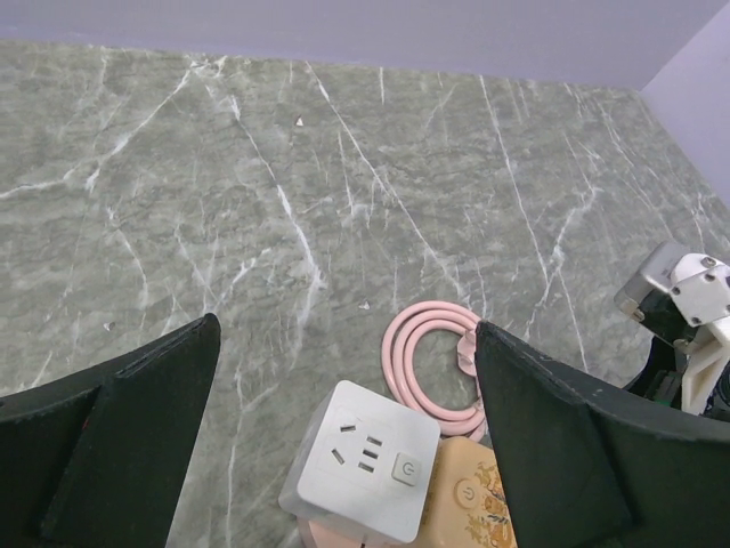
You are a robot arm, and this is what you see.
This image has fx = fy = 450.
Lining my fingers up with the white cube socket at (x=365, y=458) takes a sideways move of 0.007 m to the right.
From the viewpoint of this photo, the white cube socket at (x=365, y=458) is 0.209 m away.
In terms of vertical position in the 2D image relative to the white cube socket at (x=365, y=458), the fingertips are further up.
